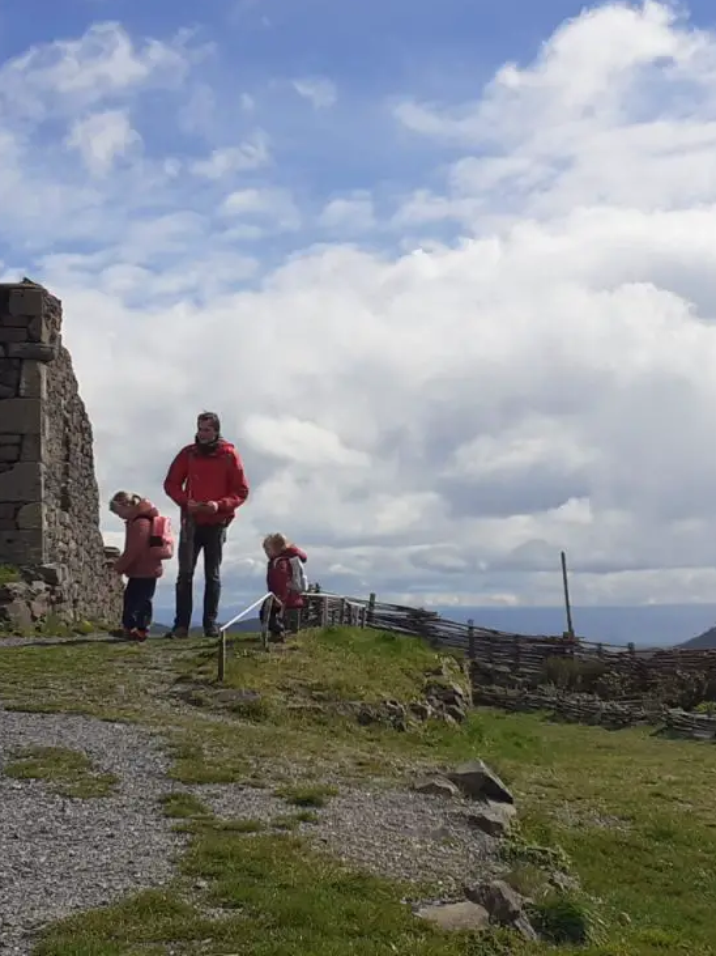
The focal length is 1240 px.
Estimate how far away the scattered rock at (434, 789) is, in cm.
1078.9
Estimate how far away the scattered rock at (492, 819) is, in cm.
993.4
